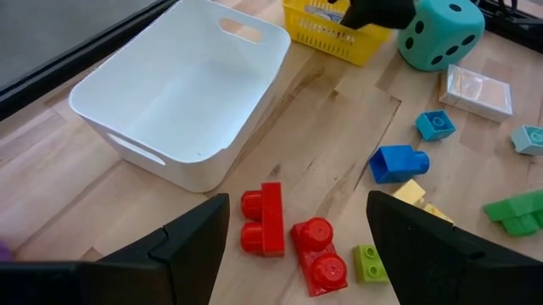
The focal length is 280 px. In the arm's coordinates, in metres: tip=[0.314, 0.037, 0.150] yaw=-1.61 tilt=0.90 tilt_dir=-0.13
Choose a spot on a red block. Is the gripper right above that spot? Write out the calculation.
Red block: at (263, 231)
Going straight down, the gripper lands at: (264, 269)
Error right in the image ≈ -0.004 m
Error up in the image ≈ 0.026 m
Image right, in the arm's axes = (cos(yaw), sin(yaw)) = (cos(-1.61), sin(-1.61)) = (-0.039, -0.999)
Image up, in the arm's axes = (-sin(yaw), cos(yaw)) = (0.999, -0.039)
Move = error right × image right + error up × image up = -0.004 × (-0.039, -0.999) + 0.026 × (0.999, -0.039) = (0.026, 0.003) m
New position = tip + move = (0.314, 0.037) + (0.026, 0.003) = (0.340, 0.040) m
Distance to move = √(0.026² + 0.003²) = 0.026 m
Lined up (within 0.02 m)? 0.026 ≥ 0.02, so no
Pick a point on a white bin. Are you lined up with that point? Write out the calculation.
White bin: at (172, 100)
Going straight down, the gripper lands at: (264, 269)
Error right in the image ≈ -0.117 m
Error up in the image ≈ 0.190 m
Image right, in the arm's axes = (cos(yaw), sin(yaw)) = (cos(-1.61), sin(-1.61)) = (-0.039, -0.999)
Image up, in the arm's axes = (-sin(yaw), cos(yaw)) = (0.999, -0.039)
Move = error right × image right + error up × image up = -0.117 × (-0.039, -0.999) + 0.190 × (0.999, -0.039) = (0.194, 0.109) m
New position = tip + move = (0.314, 0.037) + (0.194, 0.109) = (0.508, 0.146) m
Distance to move = √(0.194² + 0.109²) = 0.223 m
Lined up (within 0.02 m)? 0.223 ≥ 0.02, so no
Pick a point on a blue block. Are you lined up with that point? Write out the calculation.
Blue block: at (399, 162)
Going straight down, the gripper lands at: (264, 269)
Error right in the image ≈ 0.139 m
Error up in the image ≈ 0.104 m
Image right, in the arm's axes = (cos(yaw), sin(yaw)) = (cos(-1.61), sin(-1.61)) = (-0.039, -0.999)
Image up, in the arm's axes = (-sin(yaw), cos(yaw)) = (0.999, -0.039)
Move = error right × image right + error up × image up = 0.139 × (-0.039, -0.999) + 0.104 × (0.999, -0.039) = (0.098, -0.143) m
New position = tip + move = (0.314, 0.037) + (0.098, -0.143) = (0.412, -0.106) m
Distance to move = √(0.098² + (-0.143)²) = 0.173 m
Lined up (within 0.02 m)? 0.173 ≥ 0.02, so no
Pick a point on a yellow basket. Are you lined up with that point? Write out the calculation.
Yellow basket: at (351, 45)
Going straight down, the gripper lands at: (264, 269)
Error right in the image ≈ 0.113 m
Error up in the image ≈ 0.286 m
Image right, in the arm's axes = (cos(yaw), sin(yaw)) = (cos(-1.61), sin(-1.61)) = (-0.039, -0.999)
Image up, in the arm's axes = (-sin(yaw), cos(yaw)) = (0.999, -0.039)
Move = error right × image right + error up × image up = 0.113 × (-0.039, -0.999) + 0.286 × (0.999, -0.039) = (0.281, -0.124) m
New position = tip + move = (0.314, 0.037) + (0.281, -0.124) = (0.595, -0.087) m
Distance to move = √(0.281² + (-0.124)²) = 0.307 m
Lined up (within 0.02 m)? 0.307 ≥ 0.02, so no
